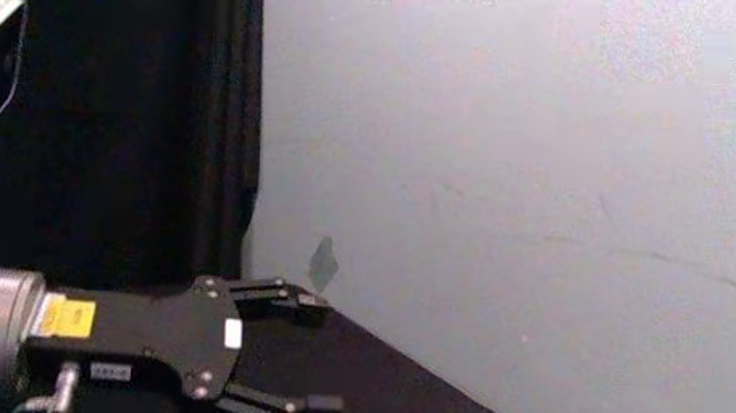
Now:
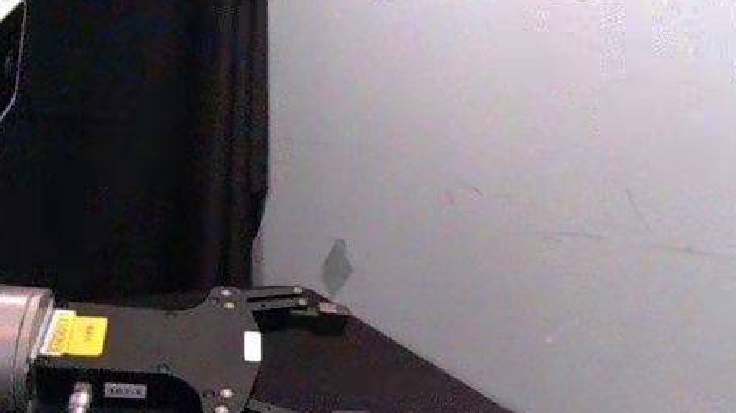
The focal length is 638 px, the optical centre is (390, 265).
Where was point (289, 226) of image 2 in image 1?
[279, 222]
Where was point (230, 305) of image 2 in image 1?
[213, 294]
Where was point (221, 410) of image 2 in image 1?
[201, 392]
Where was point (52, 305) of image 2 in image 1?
[43, 289]
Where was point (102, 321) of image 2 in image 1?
[90, 305]
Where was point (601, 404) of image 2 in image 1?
[571, 401]
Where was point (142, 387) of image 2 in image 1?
[127, 369]
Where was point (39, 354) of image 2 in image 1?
[30, 334]
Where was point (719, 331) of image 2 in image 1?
[682, 333]
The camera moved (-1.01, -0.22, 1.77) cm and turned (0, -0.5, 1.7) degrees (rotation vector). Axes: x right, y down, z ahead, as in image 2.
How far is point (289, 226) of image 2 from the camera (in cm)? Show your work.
Same point in image 1: (279, 222)
Lens distortion: small
Without the rotation = (279, 222) rotated by (0, 0.5, -1.7) degrees = (284, 225)
Disparity in x = 284 - 289 = -5 px, too small to triangulate
Depth by eye ≈ 88.1 cm
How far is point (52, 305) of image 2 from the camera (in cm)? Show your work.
Same point in image 1: (43, 289)
Lens distortion: small
Without the rotation = (43, 289) rotated by (0, 0.5, -1.7) degrees = (51, 299)
Disparity in y = 299 - 305 = -6 px, too small to triangulate
Depth by eye ≈ 29.3 cm
